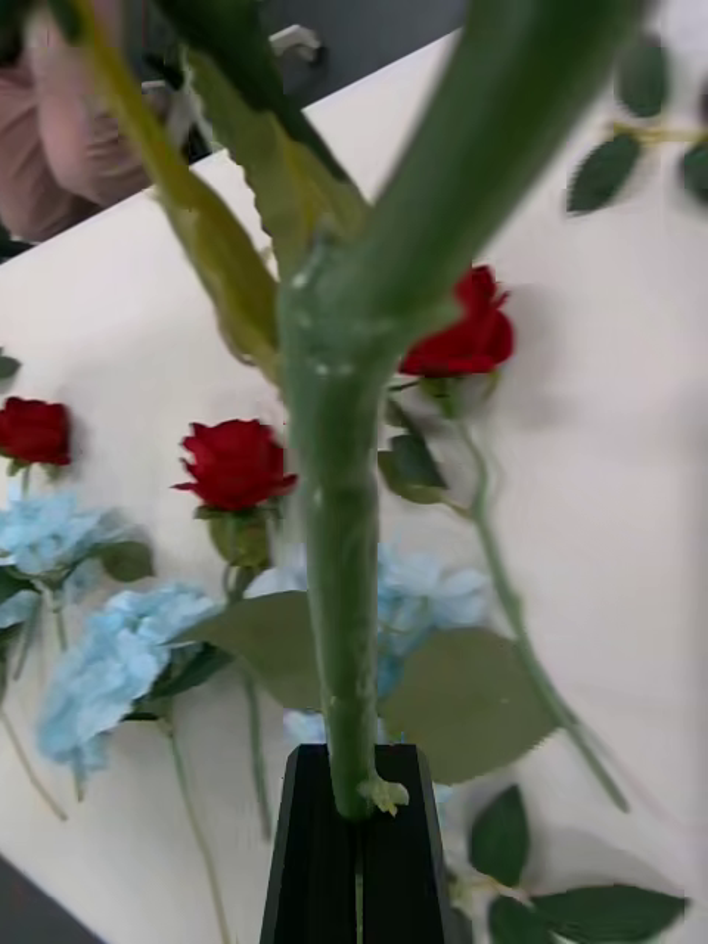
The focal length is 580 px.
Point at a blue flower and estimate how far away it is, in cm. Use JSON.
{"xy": [118, 654], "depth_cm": 41.6}
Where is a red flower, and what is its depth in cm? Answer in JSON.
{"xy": [235, 463], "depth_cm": 39.8}
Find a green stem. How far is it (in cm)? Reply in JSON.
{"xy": [509, 601], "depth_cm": 33.4}
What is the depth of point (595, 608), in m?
0.31
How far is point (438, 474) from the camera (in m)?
0.34
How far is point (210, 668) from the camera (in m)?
0.39
